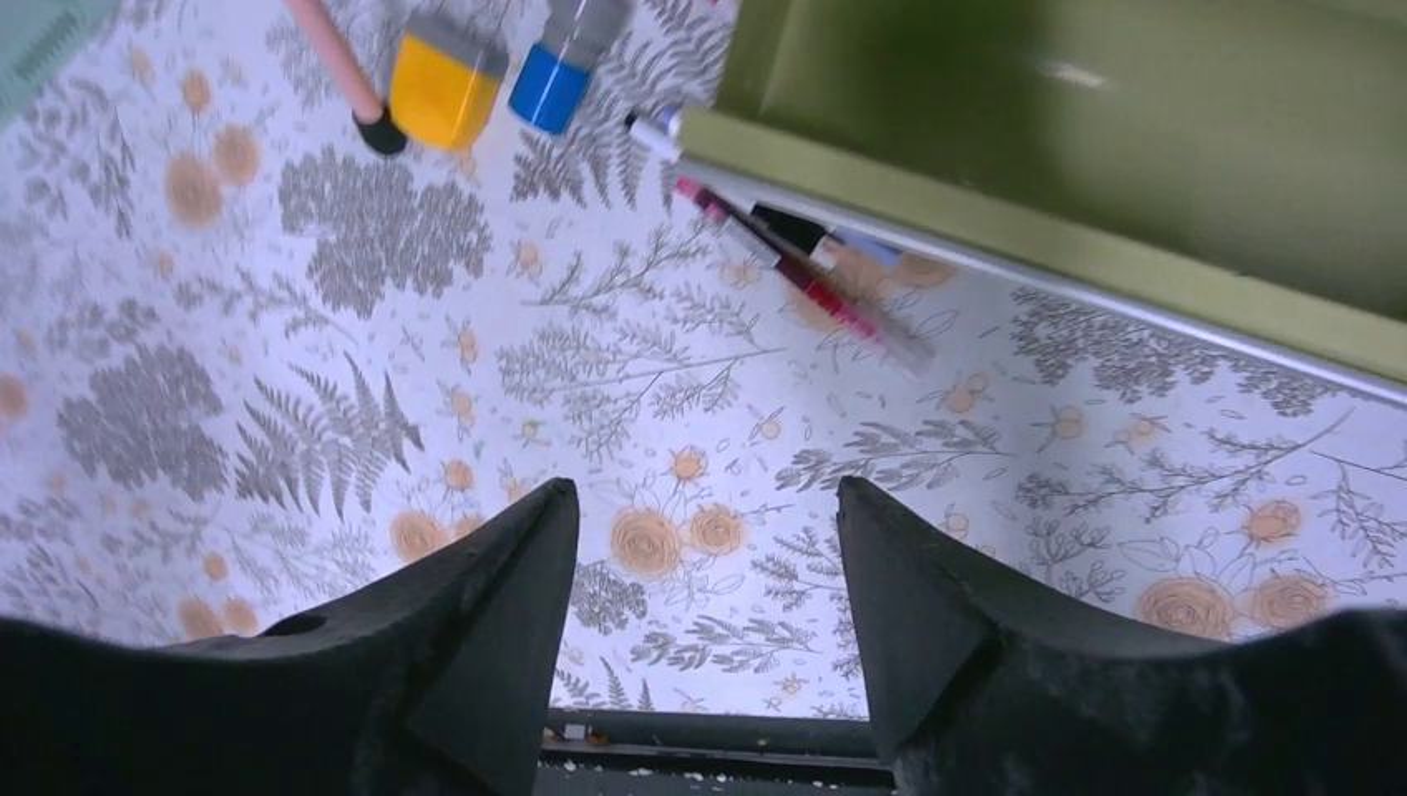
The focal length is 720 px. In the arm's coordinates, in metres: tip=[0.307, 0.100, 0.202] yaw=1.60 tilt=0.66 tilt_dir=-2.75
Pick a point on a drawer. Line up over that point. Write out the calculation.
Drawer: pixel (1135, 153)
Where the gripper would land: (825, 336)
Offset right in the picture ~ 0.120 m
Offset up in the picture ~ 0.079 m
Picture right, in the arm's axes = (cos(yaw), sin(yaw)) = (cos(1.60), sin(1.60)) = (-0.029, 1.000)
Picture up, in the arm's axes = (-sin(yaw), cos(yaw)) = (-1.000, -0.029)
Move = offset right * picture right + offset up * picture up = 0.120 * (-0.029, 1.000) + 0.079 * (-1.000, -0.029) = (-0.082, 0.118) m
New position = tip + move = (0.307, 0.100) + (-0.082, 0.118) = (0.225, 0.218) m
Length of the move = sqrt((-0.082)**2 + 0.118**2) = 0.144 m
Lined up before the move (within 0.02 m)? 0.144 >= 0.02, so no
